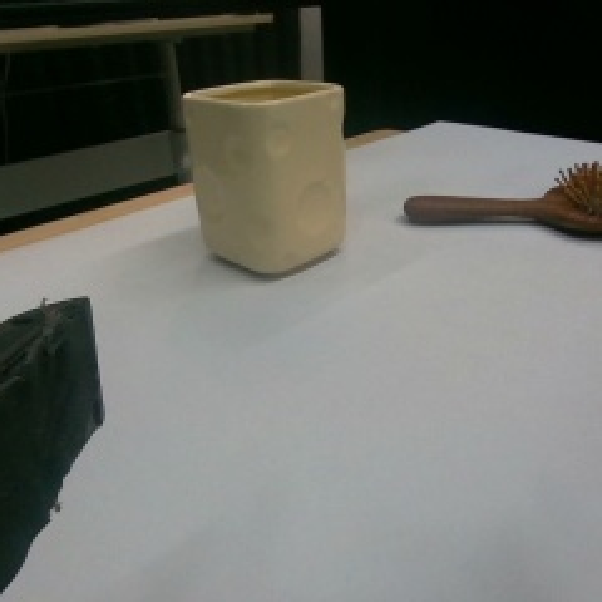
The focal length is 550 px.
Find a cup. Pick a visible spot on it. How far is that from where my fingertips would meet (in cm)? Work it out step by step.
Where the fingertips would meet: at (362, 337), depth ≈ 11.4 cm
Cup: at (267, 169), depth ≈ 31.5 cm
Ahead = object depth - fingertip depth = 31.5 - 11.4 = 20.1 cm
Right of the fingertips ≈ -3.8 cm
Down from the fingertips ≈ -8.4 cm
Total distance = √(ahead² + right² + down²) = √(20.1² + (-3.8)² + (-8.4)²) = 22.1 cm
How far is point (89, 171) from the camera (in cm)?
173.1
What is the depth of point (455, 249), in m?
0.386
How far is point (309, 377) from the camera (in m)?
0.263
